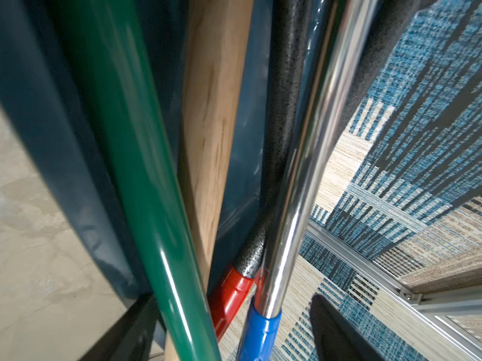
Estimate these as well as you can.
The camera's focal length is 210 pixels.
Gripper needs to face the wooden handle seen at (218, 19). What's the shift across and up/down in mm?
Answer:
7 to the left, then 106 up
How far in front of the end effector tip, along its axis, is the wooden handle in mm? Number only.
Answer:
47
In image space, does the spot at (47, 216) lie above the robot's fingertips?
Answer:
yes
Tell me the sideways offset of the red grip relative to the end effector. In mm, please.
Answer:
5 to the left
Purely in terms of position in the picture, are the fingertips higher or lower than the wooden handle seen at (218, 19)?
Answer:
lower
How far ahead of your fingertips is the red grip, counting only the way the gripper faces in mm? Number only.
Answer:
48
